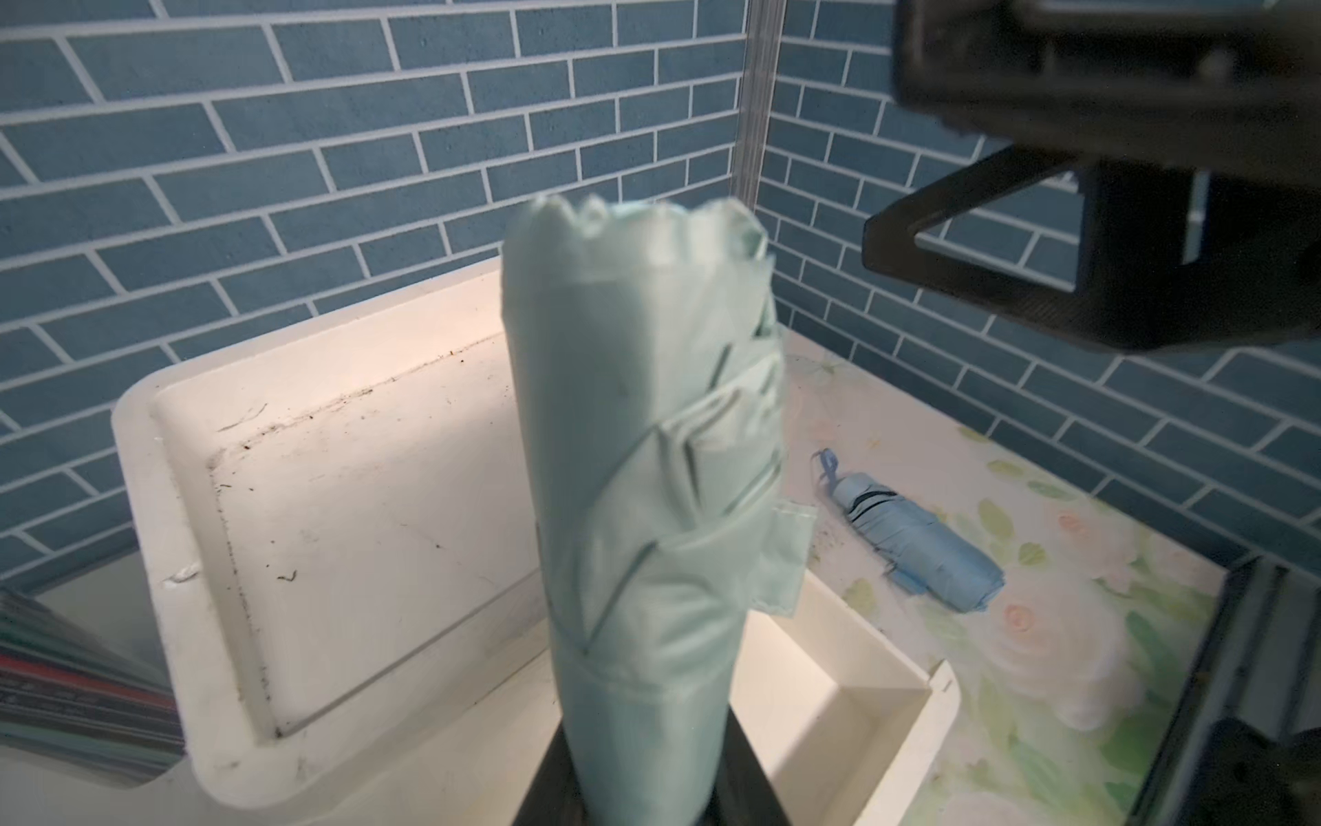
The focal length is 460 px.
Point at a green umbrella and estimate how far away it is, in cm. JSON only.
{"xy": [640, 311], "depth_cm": 4.6}
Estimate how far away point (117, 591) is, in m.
0.439
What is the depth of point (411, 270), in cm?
51.7
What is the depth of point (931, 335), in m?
0.621
